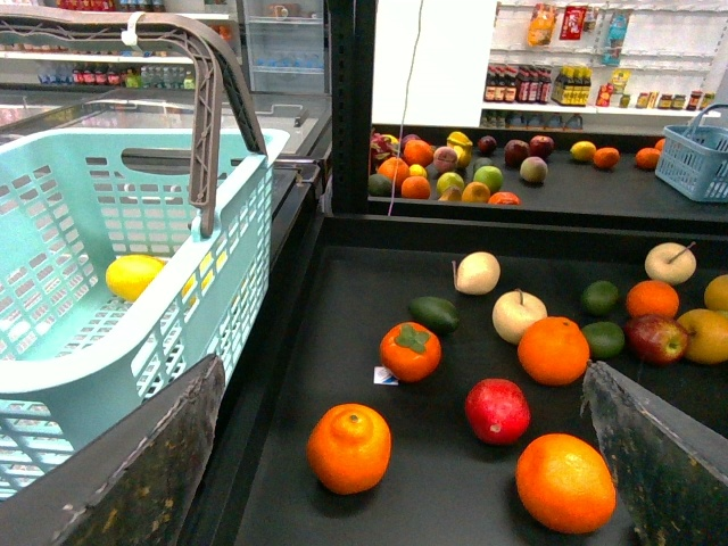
Check whether the distance from the camera to the black shelf board @ x=341, y=387 is below 30 cm. Return a boolean.
false
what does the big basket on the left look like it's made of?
it looks like molded plastic.
From where the camera is, is the teal basket @ x=171, y=330 the more distant one compared to the lemon @ x=134, y=276? Return a boolean.
false
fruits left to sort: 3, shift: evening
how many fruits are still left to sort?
3 fruits
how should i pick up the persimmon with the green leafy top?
grip it gently around its sides so you don't bruise the skin or tear the leaves.
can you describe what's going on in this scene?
it looks like a shop display with round fruit in orange, red, green and pale yellow spread over a dark surface. a big pale turquoise basket with a brown handle is on the left with something yellow inside. behind are more fruit and shelves with bottles, jars and packets.
